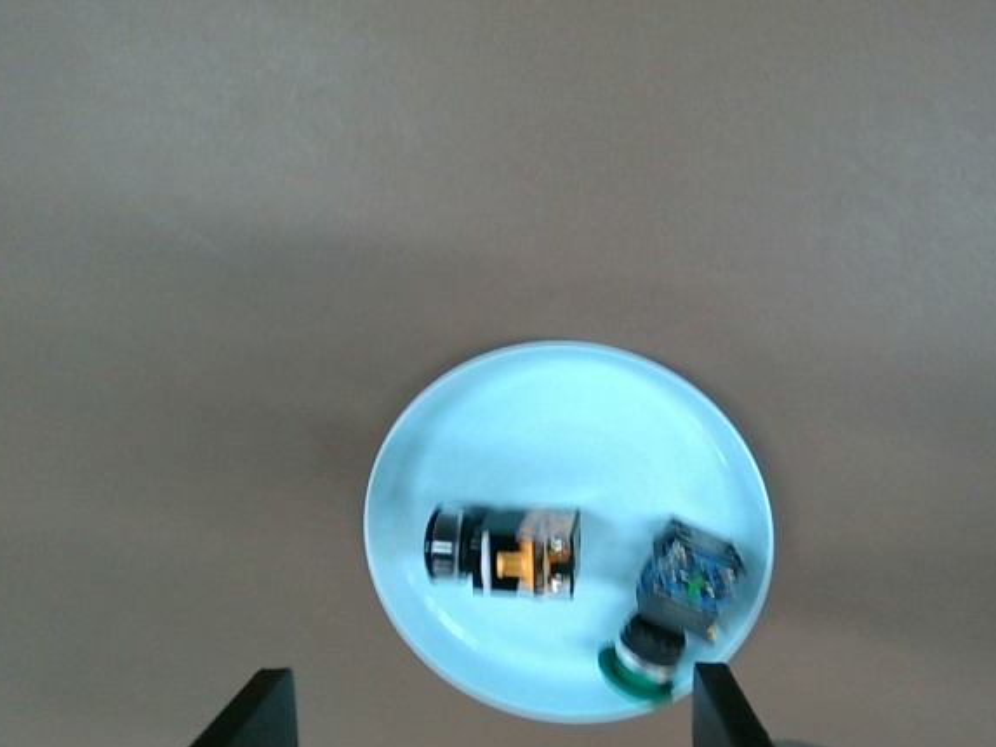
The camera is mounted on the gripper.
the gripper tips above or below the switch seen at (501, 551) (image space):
Below.
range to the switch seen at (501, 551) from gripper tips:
5.0 inches.
